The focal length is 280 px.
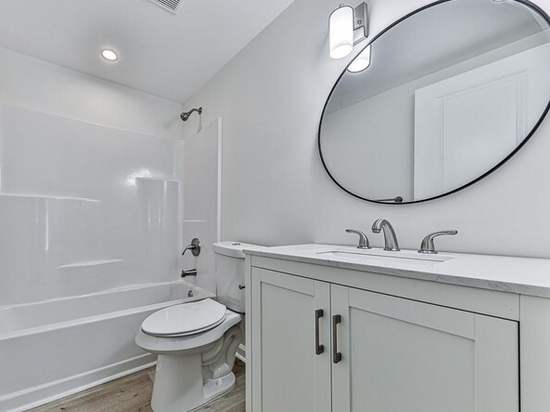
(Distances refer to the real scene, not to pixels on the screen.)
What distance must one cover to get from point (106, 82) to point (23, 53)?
56 centimetres

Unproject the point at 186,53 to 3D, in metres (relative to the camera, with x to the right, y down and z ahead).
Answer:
(-0.68, -1.16, 2.18)

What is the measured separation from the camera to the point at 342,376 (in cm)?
80

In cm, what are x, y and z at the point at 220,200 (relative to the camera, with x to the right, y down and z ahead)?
(-45, -4, 232)

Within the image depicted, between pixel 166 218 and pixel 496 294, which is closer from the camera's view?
pixel 496 294

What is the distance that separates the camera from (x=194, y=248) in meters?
2.59

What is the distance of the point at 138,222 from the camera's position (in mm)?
2659

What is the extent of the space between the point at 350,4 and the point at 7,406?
269 cm

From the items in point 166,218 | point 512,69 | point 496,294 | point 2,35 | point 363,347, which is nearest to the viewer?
point 496,294

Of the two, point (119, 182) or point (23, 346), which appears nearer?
point (23, 346)

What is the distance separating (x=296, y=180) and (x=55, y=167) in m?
2.01

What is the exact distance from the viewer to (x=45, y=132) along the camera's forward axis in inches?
88.4

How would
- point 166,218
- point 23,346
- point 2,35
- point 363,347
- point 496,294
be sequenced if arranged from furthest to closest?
point 166,218, point 2,35, point 23,346, point 363,347, point 496,294

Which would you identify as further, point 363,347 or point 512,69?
point 512,69

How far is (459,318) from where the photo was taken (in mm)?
596

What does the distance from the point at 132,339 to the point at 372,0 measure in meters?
2.39

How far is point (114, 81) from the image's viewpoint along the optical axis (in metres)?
2.57

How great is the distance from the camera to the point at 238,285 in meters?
1.73

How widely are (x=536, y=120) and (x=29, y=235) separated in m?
2.96

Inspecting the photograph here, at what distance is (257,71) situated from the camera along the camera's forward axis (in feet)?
6.45

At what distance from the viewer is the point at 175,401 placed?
146 centimetres

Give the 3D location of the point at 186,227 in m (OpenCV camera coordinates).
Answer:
(-0.88, 0.21, 2.82)

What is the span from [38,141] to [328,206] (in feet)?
7.60
